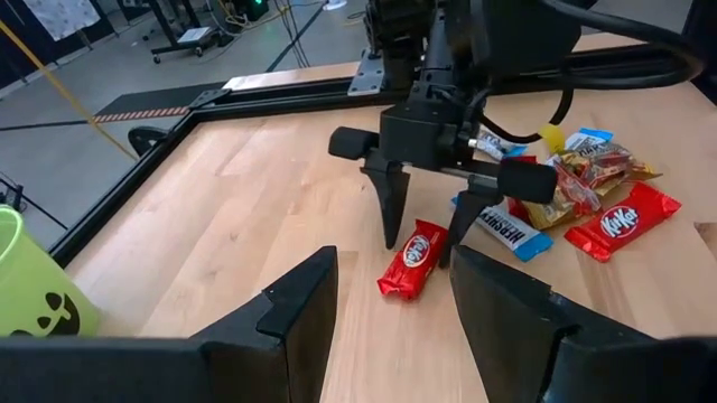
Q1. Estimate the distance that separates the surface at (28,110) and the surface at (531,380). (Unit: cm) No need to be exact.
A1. 527 cm

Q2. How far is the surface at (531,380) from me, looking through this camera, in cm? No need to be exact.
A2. 7 cm

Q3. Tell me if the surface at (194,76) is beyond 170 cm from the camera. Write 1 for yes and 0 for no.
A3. 1

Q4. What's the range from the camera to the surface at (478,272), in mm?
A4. 86 mm

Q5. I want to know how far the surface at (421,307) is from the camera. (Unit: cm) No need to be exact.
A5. 29 cm

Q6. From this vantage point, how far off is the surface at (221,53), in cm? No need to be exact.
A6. 395 cm

